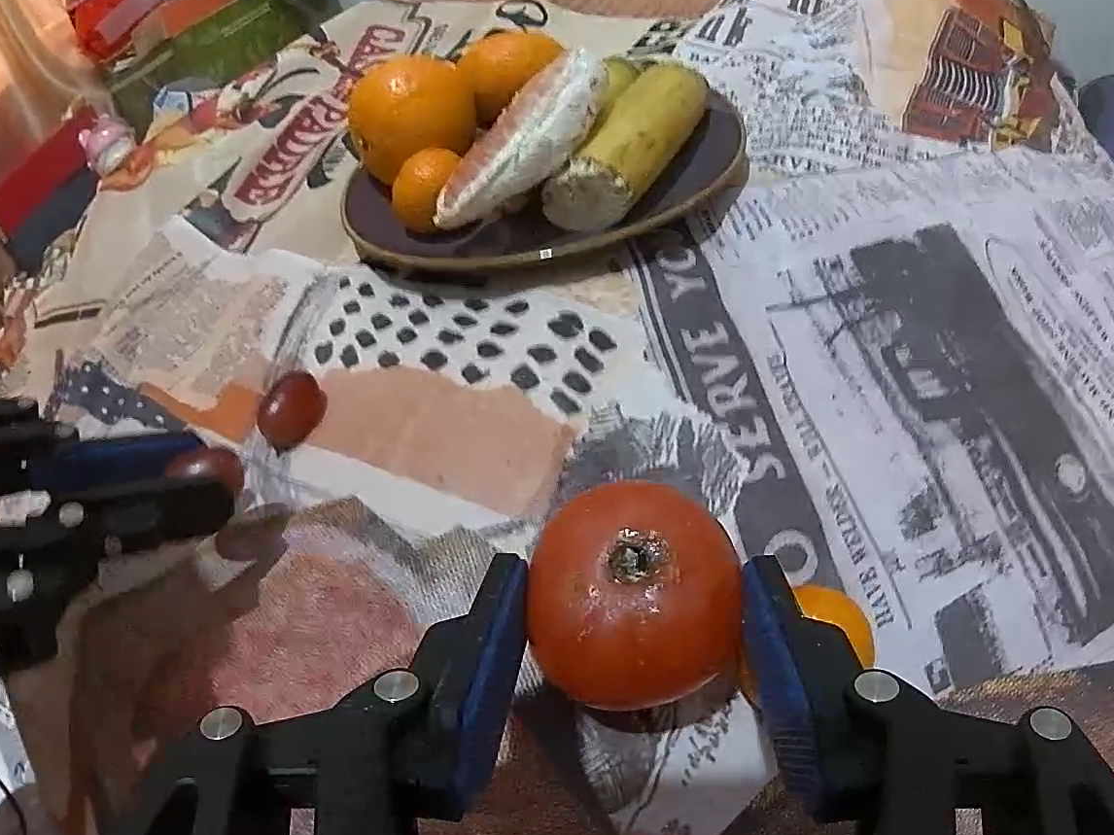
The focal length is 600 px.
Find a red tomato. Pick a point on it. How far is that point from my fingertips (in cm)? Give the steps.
Where the fingertips would meet: at (634, 592), depth ≈ 12.9 cm
Red tomato: at (634, 574), depth ≈ 10.8 cm
Forward = object depth − fingertip depth = 10.8 − 12.9 = -2.1 cm
Right of the fingertips ≈ 0.0 cm
Down from the fingertips ≈ -0.9 cm
Distance = √(forward² + right² + down²) = √((-2.1)² + 0.0² + (-0.9)²) = 2.3 cm
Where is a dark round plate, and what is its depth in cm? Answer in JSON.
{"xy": [520, 237], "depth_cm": 23.7}
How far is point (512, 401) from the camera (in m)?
0.188
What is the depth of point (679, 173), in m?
0.239
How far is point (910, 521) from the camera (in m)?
0.161
